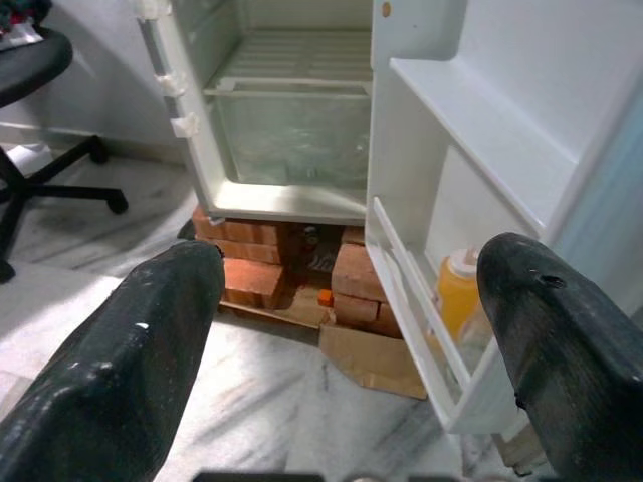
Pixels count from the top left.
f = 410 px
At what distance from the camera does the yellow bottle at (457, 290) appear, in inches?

approx. 18.2 inches

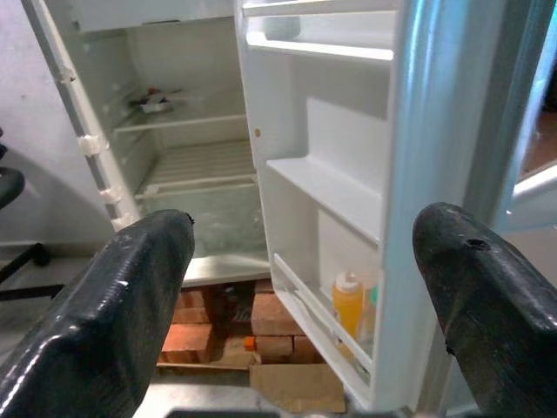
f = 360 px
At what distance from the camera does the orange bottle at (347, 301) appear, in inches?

approx. 22.4 inches

